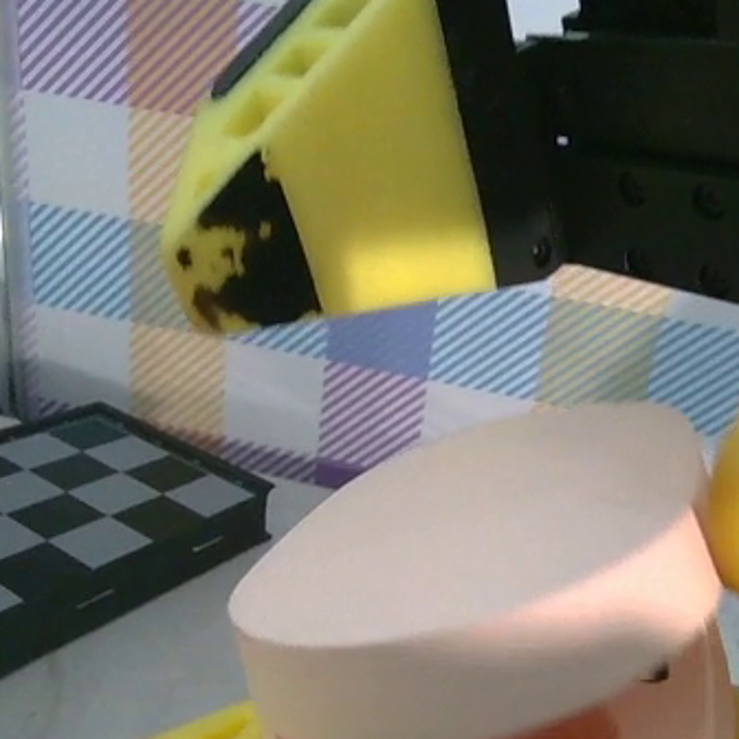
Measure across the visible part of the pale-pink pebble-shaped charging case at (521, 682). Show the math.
Physical size ≈ 4.0 cm
Edge pixels: (257, 711), (725, 661)
Size in the image = √((725 − 257)² + (711 − 661)²) = 471 px
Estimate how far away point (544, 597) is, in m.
0.05
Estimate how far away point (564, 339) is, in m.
0.68
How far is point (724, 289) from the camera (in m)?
0.15
